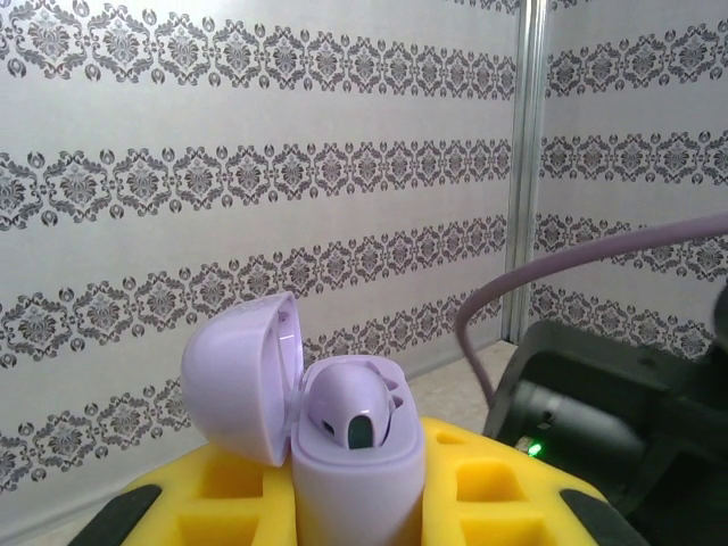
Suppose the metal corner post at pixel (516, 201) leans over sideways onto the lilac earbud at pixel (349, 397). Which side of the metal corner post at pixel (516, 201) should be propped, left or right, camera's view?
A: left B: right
A
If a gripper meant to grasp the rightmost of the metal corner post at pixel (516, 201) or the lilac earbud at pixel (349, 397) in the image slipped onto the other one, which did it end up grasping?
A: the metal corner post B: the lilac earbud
B
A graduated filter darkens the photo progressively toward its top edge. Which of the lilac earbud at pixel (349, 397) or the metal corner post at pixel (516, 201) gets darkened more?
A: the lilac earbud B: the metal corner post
B
